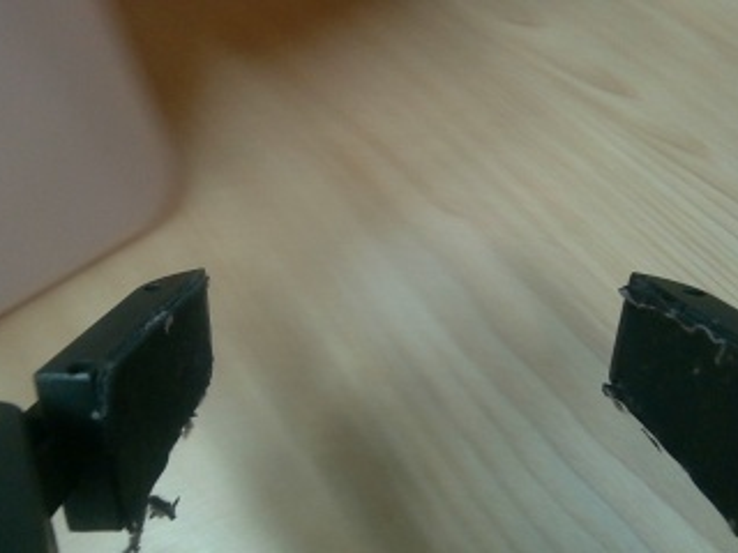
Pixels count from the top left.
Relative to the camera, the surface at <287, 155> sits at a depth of 7.0 in.
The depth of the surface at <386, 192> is 6.9 in.
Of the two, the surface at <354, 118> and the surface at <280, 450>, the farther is the surface at <354, 118>.
